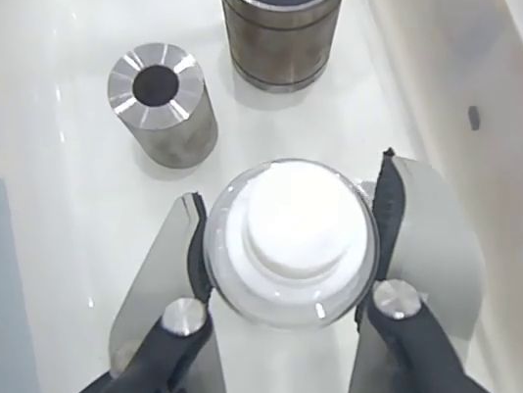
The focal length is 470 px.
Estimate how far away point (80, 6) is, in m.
0.245
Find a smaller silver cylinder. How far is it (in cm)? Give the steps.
Pixel: (159, 95)
Endpoints: (130, 131), (204, 78)
Size in the image = √((204 − 130)² + (131 − 78)²) = 91 px
Physical size ≈ 3.5 cm
Depth = focal length × physical size / size in the image = 470 × 3.5 / 91 = 18.1 cm
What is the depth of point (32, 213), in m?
0.217
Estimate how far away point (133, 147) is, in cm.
22.9
